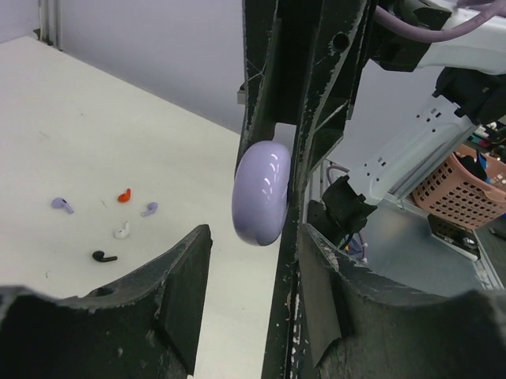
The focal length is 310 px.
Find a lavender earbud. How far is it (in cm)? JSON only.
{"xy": [262, 175], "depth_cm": 12.5}
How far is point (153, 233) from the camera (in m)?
0.492
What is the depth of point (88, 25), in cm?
75.1
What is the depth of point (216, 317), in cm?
43.8
